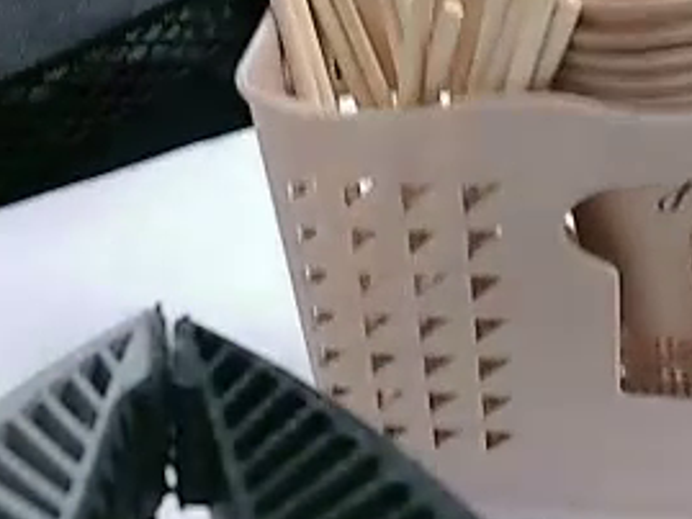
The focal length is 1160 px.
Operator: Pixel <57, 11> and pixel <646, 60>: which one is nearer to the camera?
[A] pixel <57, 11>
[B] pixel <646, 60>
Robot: B
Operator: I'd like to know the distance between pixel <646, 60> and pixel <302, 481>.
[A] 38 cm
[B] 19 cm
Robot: B
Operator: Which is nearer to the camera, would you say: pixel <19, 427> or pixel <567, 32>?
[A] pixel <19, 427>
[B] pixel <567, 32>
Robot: A
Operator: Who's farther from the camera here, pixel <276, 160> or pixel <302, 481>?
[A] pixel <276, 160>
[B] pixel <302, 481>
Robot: A
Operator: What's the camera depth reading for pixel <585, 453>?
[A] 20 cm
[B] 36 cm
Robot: B
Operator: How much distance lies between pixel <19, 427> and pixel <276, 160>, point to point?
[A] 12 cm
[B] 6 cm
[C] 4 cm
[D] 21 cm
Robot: D
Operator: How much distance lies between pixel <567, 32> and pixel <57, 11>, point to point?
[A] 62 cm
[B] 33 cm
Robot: A
